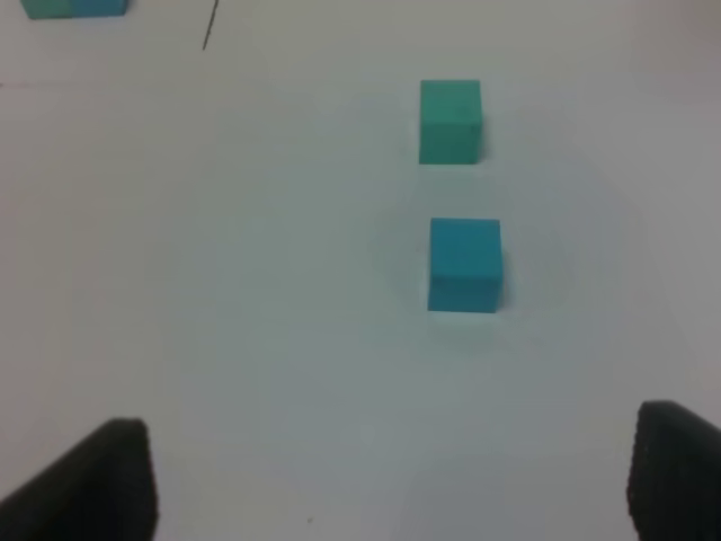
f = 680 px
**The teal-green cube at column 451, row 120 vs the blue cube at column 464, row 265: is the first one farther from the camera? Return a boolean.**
true

